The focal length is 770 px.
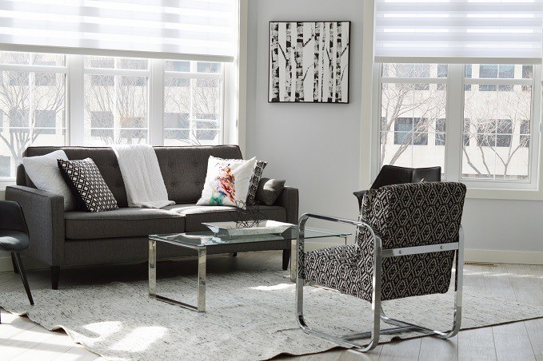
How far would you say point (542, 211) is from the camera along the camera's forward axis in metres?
6.37

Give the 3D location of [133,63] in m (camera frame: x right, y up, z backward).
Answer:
(-1.15, 0.97, -6.38)

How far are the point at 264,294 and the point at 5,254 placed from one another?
2.09 metres

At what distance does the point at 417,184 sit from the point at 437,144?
122 inches

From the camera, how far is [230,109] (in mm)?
6711

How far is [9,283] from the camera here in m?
5.22

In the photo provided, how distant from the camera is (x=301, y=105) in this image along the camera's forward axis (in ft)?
21.7

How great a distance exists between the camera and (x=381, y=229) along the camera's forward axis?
3.59 meters

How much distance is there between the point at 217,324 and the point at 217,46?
3.10 m

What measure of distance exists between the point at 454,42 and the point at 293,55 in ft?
4.44

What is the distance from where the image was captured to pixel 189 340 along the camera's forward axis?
3840 mm

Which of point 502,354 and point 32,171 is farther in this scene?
point 32,171

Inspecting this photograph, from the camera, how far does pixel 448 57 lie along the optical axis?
646 cm

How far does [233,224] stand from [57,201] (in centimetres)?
112

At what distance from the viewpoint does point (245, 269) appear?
5863 millimetres

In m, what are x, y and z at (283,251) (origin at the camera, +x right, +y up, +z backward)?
(0.09, -0.54, -5.84)

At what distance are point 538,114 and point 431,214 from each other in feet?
10.4

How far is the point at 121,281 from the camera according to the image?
527cm

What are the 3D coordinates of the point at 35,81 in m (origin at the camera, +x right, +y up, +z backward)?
(-1.85, 0.78, -6.01)

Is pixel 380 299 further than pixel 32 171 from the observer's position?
No

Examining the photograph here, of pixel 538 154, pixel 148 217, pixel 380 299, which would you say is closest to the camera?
pixel 380 299

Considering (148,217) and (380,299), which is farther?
(148,217)

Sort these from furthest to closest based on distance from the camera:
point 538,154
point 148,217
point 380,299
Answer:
point 538,154, point 148,217, point 380,299
